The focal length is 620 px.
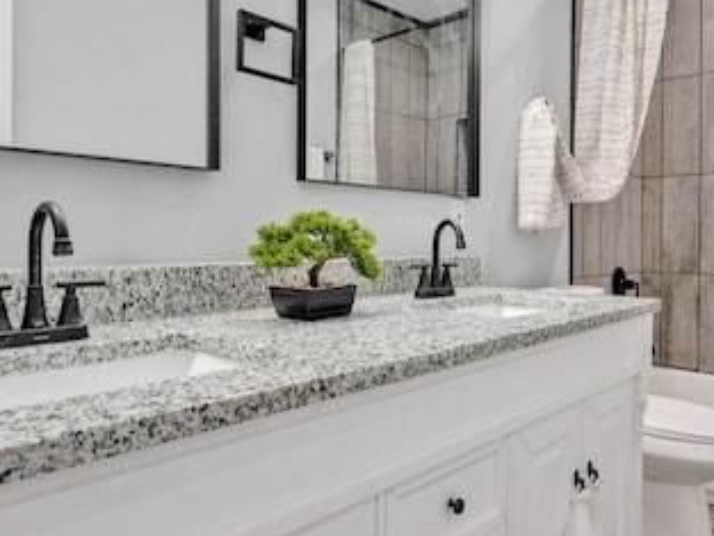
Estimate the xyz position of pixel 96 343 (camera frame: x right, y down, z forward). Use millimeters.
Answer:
(-401, 115, 984)

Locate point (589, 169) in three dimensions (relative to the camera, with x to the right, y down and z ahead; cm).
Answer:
(95, -40, 246)

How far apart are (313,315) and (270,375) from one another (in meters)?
0.48

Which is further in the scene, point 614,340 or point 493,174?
point 493,174

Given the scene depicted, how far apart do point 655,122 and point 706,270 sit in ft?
2.57

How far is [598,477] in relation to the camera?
58.2 inches

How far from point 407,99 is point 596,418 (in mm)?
1016

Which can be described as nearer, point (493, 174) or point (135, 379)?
point (135, 379)

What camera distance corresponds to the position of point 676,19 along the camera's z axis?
2973 mm

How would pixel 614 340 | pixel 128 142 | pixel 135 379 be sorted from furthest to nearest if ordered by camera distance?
pixel 614 340 > pixel 128 142 > pixel 135 379

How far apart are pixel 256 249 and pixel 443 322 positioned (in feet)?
1.33

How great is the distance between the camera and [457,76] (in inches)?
77.5

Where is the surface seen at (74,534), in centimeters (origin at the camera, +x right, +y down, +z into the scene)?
(-25, 24, 58)

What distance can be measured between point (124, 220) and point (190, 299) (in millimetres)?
203

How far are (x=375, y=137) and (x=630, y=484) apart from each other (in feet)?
3.86

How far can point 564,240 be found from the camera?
253 centimetres

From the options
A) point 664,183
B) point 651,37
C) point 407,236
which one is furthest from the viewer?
point 664,183

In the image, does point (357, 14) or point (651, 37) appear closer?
point (357, 14)

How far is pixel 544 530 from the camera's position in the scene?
1272 mm

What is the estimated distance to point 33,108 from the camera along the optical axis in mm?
1100

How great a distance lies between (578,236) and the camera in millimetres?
2591

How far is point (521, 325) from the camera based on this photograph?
1.18m

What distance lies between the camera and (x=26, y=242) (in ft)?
3.65
